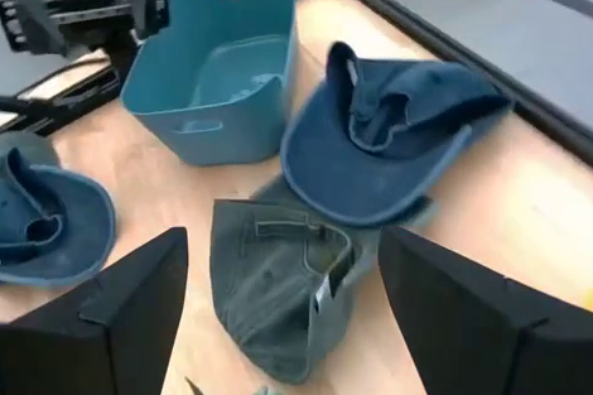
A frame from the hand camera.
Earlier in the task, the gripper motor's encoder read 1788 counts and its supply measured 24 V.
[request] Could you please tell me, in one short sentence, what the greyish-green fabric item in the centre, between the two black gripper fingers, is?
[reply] It is a cap.
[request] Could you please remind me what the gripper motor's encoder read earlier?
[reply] 1788 counts
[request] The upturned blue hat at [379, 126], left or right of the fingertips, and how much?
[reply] 14.4 centimetres right
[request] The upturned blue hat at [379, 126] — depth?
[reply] 45.4 centimetres
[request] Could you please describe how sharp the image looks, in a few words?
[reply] Somewhat soft and blurry
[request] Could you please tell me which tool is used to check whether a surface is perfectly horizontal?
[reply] A spirit level
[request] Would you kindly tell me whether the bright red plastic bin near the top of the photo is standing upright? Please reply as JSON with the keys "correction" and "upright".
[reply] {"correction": "The bin is teal, not bright red.", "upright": true}
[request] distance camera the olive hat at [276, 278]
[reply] 38.6 centimetres
